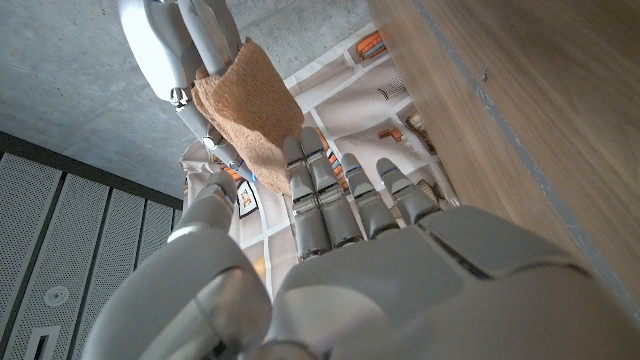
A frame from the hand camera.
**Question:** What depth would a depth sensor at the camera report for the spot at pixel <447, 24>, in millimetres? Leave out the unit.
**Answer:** 328

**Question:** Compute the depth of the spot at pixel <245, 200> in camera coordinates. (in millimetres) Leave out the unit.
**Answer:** 736

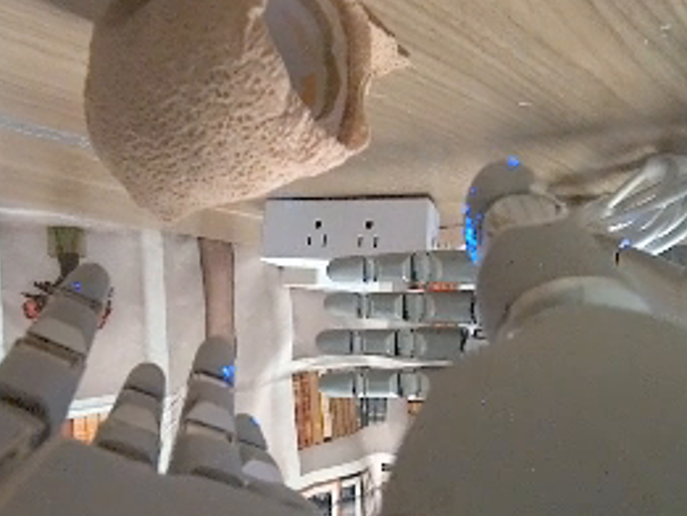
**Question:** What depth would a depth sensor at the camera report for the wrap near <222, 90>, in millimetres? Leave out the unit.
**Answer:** 151

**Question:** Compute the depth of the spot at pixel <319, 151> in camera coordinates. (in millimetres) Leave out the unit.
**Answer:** 165

